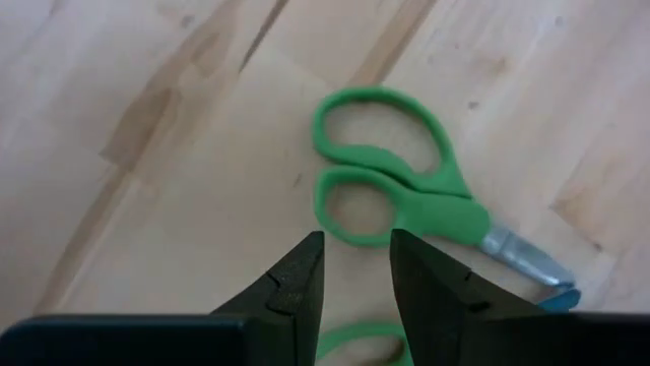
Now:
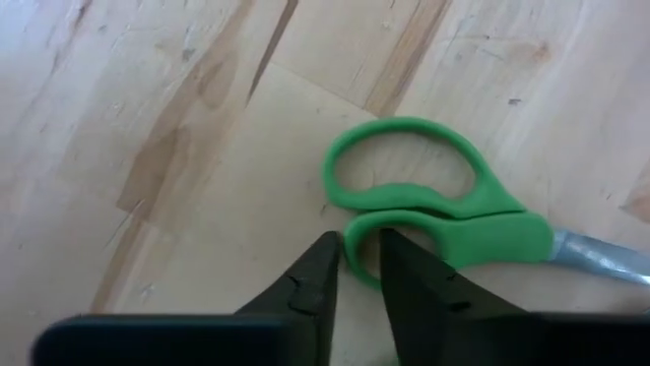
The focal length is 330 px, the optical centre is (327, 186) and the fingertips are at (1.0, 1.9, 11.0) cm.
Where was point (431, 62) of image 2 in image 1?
[407, 60]
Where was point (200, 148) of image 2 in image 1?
[189, 111]
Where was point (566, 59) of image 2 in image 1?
[519, 74]
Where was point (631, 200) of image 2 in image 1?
[557, 201]
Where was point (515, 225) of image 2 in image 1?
[463, 209]
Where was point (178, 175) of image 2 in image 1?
[167, 130]
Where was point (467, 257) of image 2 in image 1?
[420, 227]
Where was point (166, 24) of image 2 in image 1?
out of view
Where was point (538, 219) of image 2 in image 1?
[481, 208]
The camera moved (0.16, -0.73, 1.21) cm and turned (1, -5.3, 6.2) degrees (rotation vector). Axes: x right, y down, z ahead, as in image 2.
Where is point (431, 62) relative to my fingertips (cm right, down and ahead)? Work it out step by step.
Same point in image 1: (407, 60)
Lens distortion: small
Corrected for the turn = (407, 60) rotated by (-1, 5.3, -6.2) degrees = (425, 54)
Shift in y = 54 - 62 = -8 px, too small to triangulate
Depth by eye: about 10.6 cm
Right of the camera = (x - centre x) * depth / focal length = (431 - 327) * 10.6 / 330 = 3.3 cm
Down from the camera = (y - centre y) * depth / focal length = (62 - 186) * 10.6 / 330 = -4.0 cm
From the fingertips = (right, down, depth) - fingertips = (3.3, -4.0, 10.6) - (1.0, 1.9, 11.0) = (2.3, -5.9, -0.4) cm
Between the fingers? no
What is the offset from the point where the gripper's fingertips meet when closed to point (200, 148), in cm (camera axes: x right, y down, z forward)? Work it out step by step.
Same point in image 1: (189, 111)
Lens distortion: small
Corrected for the turn = (189, 111) rotated by (-1, 5.3, -6.2) degrees = (217, 133)
Shift in x = 217 - 200 = 17 px
Pixels from centre = 217 - 327 = -110 px
Depth = (focal length * move right - pixels from centre * move ahead) / shift = (330 * 0.16 - (-110) * 1.21) / 17 = (52.8 - (-133.1)) / 17 = 185.9 / 17 = 10.9 cm
Right of the camera = (x - centre x) * depth / focal length = (200 - 327) * 10.9 / 330 = -4.2 cm
Down from the camera = (y - centre y) * depth / focal length = (148 - 186) * 10.9 / 330 = -1.3 cm
From the fingertips = (right, down, depth) - fingertips = (-4.2, -1.3, 10.9) - (1.0, 1.9, 11.0) = (-5.2, -3.2, -0.1) cm
Between the fingers? no
